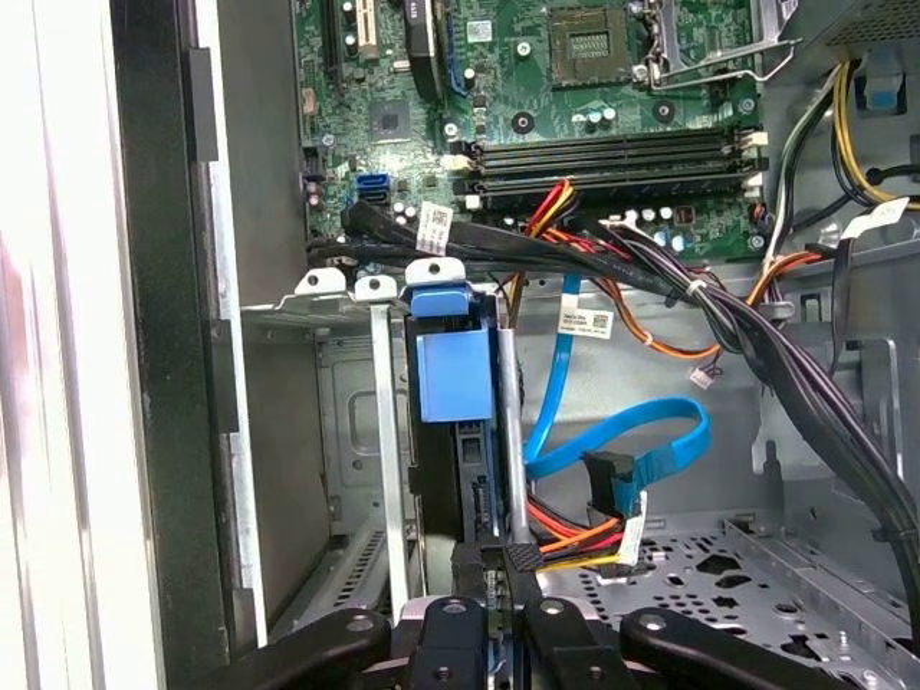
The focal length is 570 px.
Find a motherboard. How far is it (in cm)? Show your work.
Pixel: (462, 107)
Edges: (302, 130), (758, 130)
Apparent span = 758 - 302 = 456 px
Real span ~ 23.8 cm
Distance = focal length * real span / apparent span = 570 * 23.8 / 456 = 29.8 cm
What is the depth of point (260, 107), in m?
0.246
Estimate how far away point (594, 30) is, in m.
0.300
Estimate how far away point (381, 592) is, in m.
0.227
